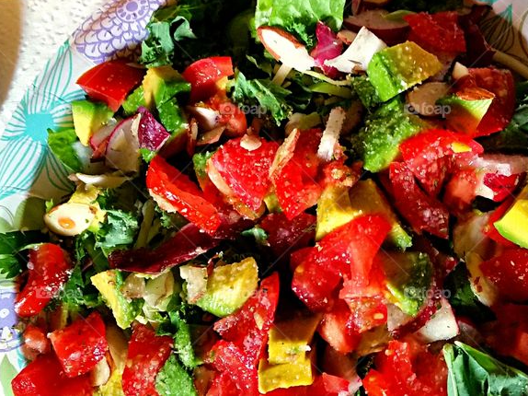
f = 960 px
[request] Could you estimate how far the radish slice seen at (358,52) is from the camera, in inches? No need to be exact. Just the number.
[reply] 14
